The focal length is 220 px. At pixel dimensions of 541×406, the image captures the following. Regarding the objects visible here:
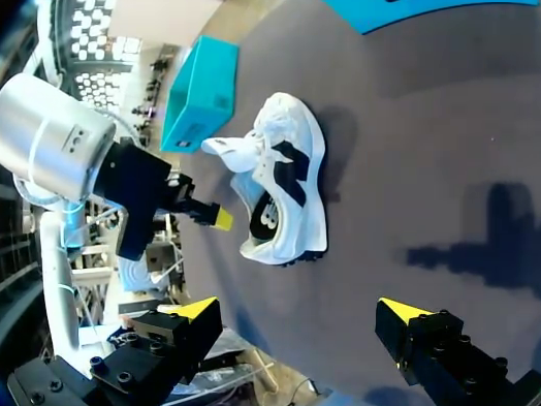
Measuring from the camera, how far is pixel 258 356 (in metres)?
1.92

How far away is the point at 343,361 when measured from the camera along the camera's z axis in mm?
284

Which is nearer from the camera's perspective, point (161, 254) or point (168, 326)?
point (168, 326)

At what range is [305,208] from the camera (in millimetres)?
305

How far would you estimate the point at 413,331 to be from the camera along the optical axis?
0.06 m

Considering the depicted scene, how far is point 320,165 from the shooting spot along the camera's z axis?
0.34m

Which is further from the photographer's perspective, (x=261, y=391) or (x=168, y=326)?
(x=261, y=391)

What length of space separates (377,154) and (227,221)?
0.22m

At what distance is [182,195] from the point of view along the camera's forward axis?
0.21 metres

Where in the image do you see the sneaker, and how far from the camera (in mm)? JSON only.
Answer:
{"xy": [280, 190], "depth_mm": 283}

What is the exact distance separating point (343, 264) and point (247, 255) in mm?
141

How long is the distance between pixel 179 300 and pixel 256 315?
449.4 centimetres

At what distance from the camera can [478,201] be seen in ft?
0.51

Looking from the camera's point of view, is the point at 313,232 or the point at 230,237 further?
the point at 230,237

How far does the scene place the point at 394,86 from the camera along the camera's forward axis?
232mm

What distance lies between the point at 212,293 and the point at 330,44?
801 millimetres

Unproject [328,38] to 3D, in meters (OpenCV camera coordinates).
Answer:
(0.096, -0.319, 0.318)

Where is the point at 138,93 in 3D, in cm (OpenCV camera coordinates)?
(-518.2, -426.8, 648.1)
